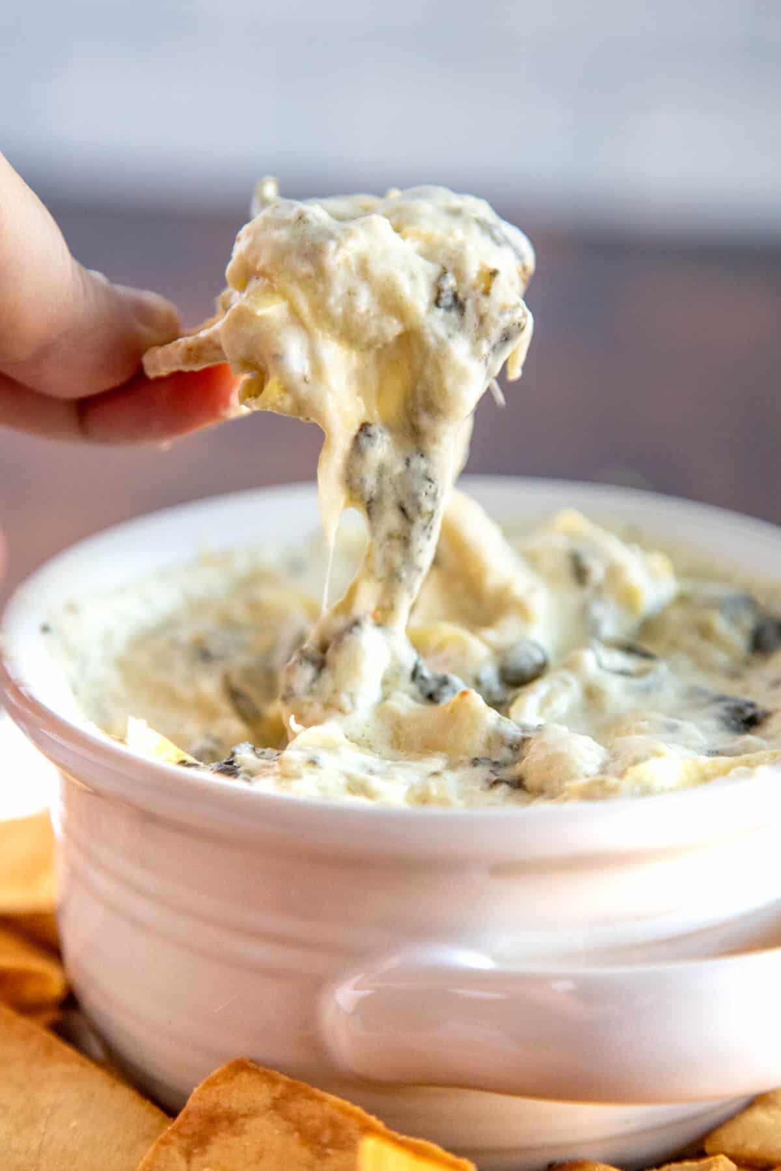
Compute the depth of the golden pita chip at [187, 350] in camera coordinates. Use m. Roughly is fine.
roughly 0.32m
